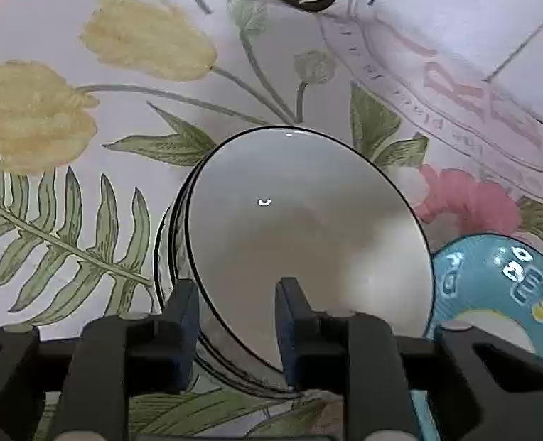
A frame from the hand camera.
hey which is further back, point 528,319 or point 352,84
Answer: point 352,84
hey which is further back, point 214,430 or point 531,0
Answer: point 531,0
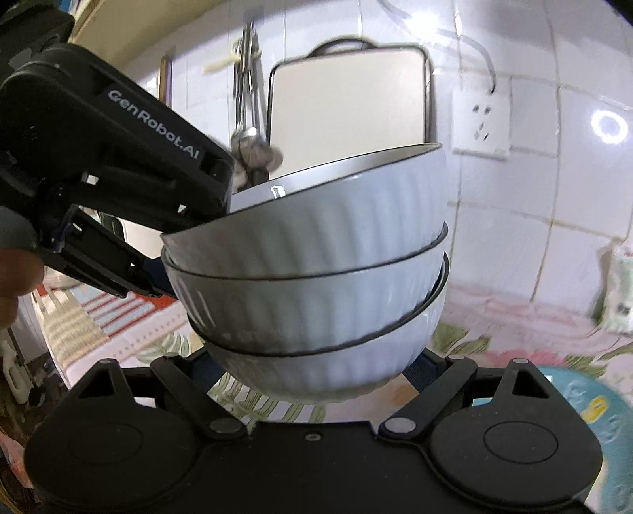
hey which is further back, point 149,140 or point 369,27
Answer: point 369,27
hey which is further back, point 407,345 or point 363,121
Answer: point 363,121
